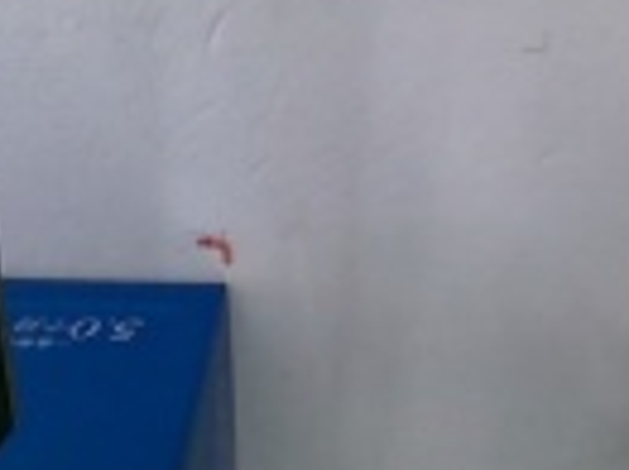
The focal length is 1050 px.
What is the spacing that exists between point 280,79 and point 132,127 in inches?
1.64

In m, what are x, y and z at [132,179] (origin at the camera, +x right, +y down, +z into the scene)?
(-0.048, -0.015, 0.286)

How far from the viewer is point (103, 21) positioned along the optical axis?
269mm

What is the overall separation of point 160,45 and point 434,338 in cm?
11.2

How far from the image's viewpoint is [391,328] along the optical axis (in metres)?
0.301

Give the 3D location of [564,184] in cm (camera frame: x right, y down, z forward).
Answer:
(6.9, -1.4, 28.1)

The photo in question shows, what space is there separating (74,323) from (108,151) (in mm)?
47

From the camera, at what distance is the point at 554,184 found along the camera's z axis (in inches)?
11.08

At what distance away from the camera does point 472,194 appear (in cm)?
28.4

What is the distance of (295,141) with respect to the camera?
280mm

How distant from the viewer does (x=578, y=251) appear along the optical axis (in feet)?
0.948

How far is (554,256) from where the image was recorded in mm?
290

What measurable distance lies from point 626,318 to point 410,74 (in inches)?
3.81

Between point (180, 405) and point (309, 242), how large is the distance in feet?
0.226

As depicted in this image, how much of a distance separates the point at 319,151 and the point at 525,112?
0.056m

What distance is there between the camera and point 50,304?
0.282 m

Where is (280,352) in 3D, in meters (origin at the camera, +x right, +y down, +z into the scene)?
(-0.009, 0.034, 0.306)

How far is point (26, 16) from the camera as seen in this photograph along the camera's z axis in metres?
0.269
